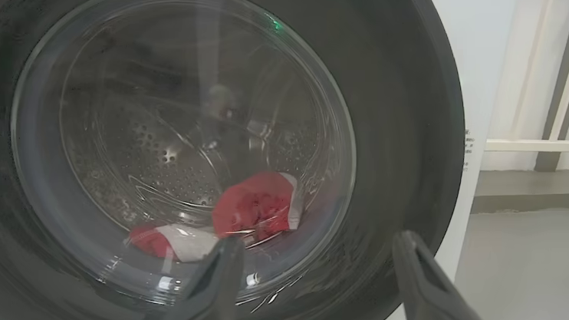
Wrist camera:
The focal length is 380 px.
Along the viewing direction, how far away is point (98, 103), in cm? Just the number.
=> 39.4
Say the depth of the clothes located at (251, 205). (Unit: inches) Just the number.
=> 18.6
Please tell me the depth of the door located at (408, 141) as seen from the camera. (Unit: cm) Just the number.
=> 33.0
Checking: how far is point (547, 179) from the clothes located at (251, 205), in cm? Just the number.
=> 154.3
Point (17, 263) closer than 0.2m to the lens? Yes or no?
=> no
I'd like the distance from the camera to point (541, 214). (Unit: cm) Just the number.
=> 131.1
